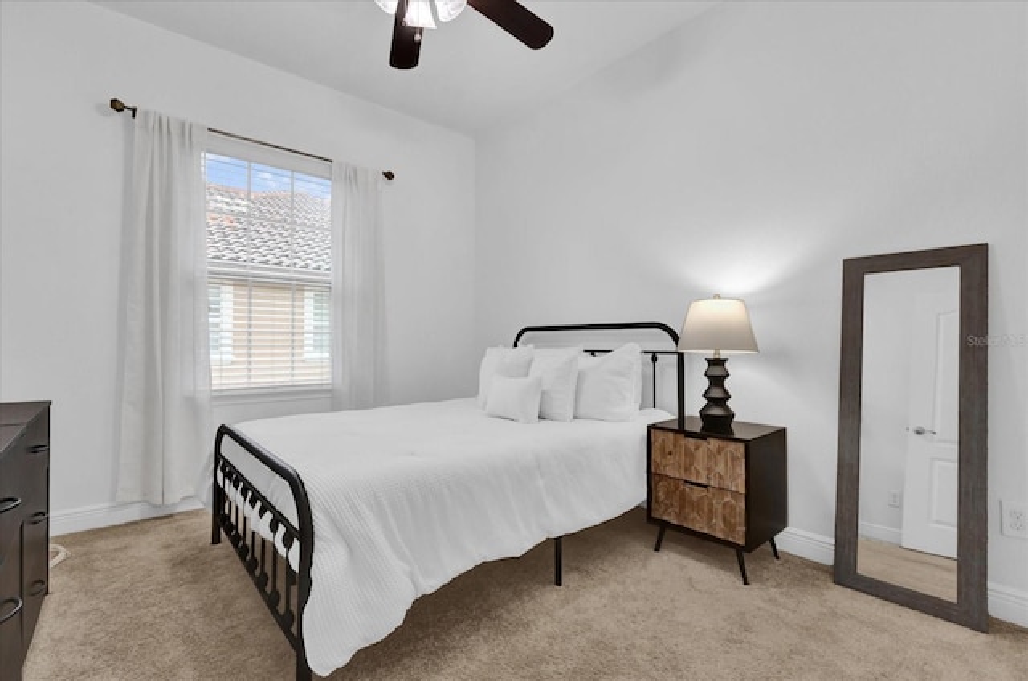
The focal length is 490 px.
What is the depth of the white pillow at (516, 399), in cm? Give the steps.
Opposite edges: (485, 399), (540, 399)
True size ~ 30.0 cm
Size in the image = 540 - 485 = 55 px
Distance from the camera = focal length * true size / size in the image = 490 * 30.0 / 55 = 267.3 cm
